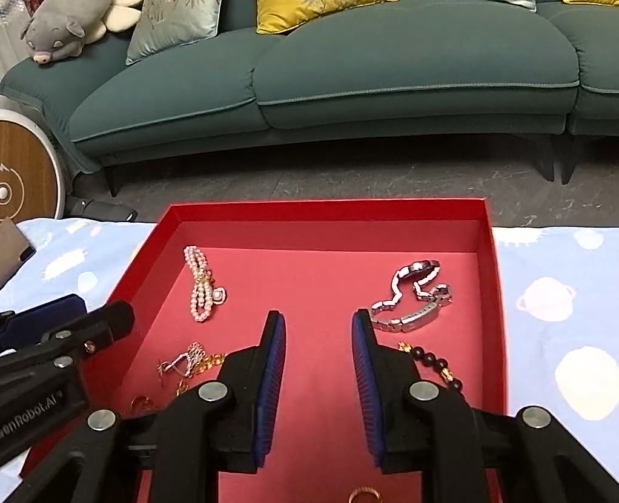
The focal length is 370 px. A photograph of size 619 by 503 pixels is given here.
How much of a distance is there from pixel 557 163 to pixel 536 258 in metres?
0.755

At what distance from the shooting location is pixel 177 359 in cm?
23.9

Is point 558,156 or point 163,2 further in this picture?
point 163,2

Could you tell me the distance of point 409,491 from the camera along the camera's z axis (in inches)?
6.05

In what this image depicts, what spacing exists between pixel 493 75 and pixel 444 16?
0.733 feet

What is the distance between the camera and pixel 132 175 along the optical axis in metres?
1.364

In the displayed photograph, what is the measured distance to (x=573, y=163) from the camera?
73.5 cm

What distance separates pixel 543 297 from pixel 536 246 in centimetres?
4.5

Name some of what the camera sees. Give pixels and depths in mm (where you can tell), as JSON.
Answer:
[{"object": "bead bracelet", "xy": [428, 361]}, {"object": "watch", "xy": [410, 294], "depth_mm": 235}]

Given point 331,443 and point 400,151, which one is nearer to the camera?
point 331,443

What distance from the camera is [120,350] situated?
236mm

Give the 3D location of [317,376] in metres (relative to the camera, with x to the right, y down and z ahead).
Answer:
(0.005, 0.075, 0.214)

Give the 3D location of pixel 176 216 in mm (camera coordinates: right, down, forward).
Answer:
(-109, -28, 292)

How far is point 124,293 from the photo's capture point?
0.791 feet

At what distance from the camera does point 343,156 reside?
1.074 m

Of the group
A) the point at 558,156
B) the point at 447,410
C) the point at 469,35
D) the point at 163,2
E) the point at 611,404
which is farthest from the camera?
the point at 163,2

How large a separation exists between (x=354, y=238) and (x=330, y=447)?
0.469 feet

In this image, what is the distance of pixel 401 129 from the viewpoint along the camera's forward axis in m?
0.751
